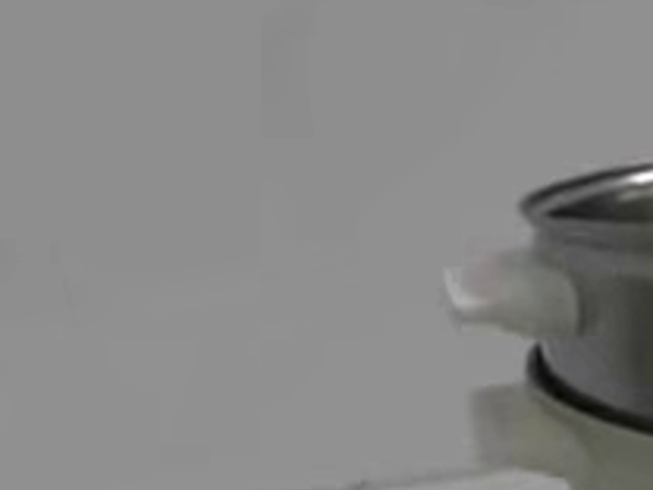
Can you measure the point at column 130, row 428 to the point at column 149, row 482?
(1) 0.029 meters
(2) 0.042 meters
2

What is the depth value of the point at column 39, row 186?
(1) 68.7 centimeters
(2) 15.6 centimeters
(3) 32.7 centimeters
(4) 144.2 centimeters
1

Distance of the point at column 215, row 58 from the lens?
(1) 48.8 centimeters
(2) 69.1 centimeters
2

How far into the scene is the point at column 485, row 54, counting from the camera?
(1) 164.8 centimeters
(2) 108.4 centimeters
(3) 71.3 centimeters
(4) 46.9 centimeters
3

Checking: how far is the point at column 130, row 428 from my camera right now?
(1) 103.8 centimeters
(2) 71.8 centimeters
2

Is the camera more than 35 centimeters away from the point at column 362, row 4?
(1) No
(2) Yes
2

